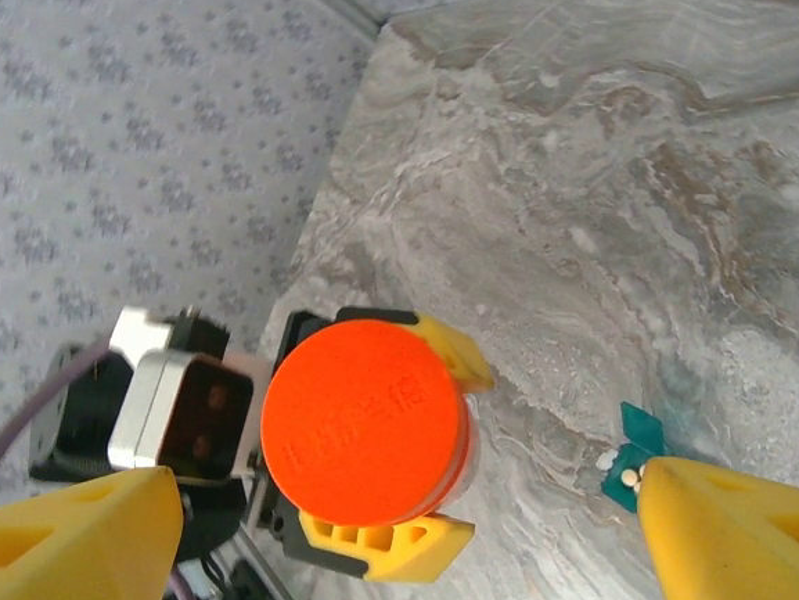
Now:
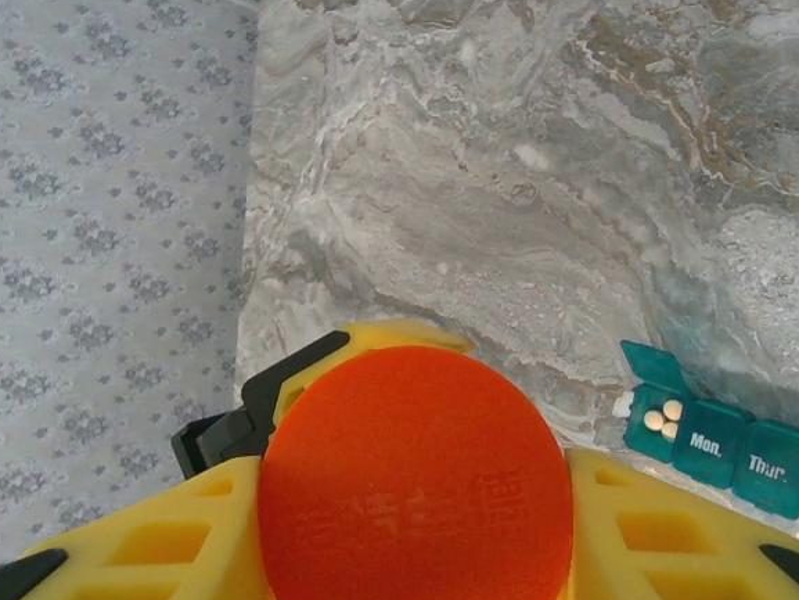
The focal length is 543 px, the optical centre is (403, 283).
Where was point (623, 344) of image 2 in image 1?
[623, 405]
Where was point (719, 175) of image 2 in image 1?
[731, 296]
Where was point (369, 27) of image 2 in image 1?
[471, 92]
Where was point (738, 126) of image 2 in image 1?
[755, 263]
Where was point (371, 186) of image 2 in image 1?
[435, 224]
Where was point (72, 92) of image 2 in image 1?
[200, 70]
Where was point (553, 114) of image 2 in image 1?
[610, 210]
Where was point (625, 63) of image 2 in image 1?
[679, 187]
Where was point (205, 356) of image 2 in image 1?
[232, 329]
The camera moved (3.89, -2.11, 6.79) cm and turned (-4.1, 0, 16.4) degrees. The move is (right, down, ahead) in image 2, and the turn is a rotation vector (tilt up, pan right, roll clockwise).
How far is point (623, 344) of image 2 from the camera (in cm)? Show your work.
Same point in image 1: (623, 405)
Lens distortion: small
With the camera's turn undone = (623, 405) rotated by (4.1, 0, -16.4) degrees = (641, 299)
Shift in y = 299 − 344 = -45 px
Pixels from centre = 299 − 283 = 16 px
Depth = (focal length × move down − pixels from centre × move ahead) ÷ shift = (543 × (-2.11) − 16 × 6.79) ÷ (-45) = (-1145.73 − 108.64) ÷ (-45) = -1254.37 ÷ (-45) = 27.9 cm
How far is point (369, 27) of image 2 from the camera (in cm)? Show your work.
Same point in image 1: (471, 92)
Lens distortion: small
With the camera's turn undone = (471, 92) rotated by (4.1, 0, -16.4) degrees = (409, 36)
Shift in x = 409 − 369 = 40 px
Pixels from centre = 409 − 403 = 6 px
Depth = (focal length × move right − pixels from centre × move ahead) ÷ shift = (543 × 3.89 − 6 × 6.79) ÷ 40 = (2112.27 − 40.74) ÷ 40 = 2071.53 ÷ 40 = 51.8 cm
